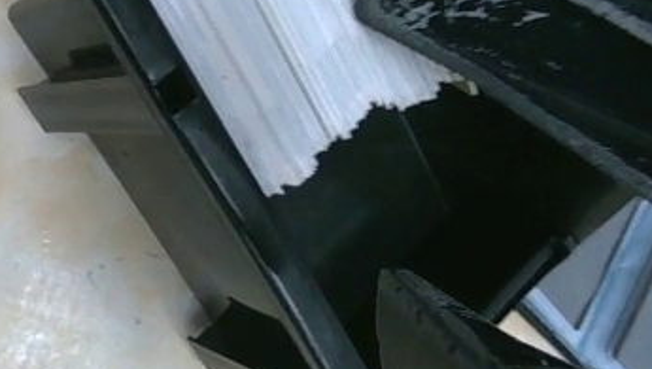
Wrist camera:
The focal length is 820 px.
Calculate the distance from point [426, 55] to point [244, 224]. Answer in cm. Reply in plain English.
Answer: The straight-line distance between point [426, 55] and point [244, 224] is 5.1 centimetres.
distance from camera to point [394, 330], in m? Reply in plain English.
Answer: Along the camera's viewing axis, point [394, 330] is 0.136 metres out.
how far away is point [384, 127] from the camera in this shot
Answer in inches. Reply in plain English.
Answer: The camera sees point [384, 127] at a depth of 11.3 inches.
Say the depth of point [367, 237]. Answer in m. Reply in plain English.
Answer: The estimated depth of point [367, 237] from the camera is 0.285 metres.
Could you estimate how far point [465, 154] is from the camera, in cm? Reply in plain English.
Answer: The camera sees point [465, 154] at a depth of 28.3 centimetres.
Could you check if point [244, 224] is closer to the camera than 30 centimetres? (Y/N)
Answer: Y.
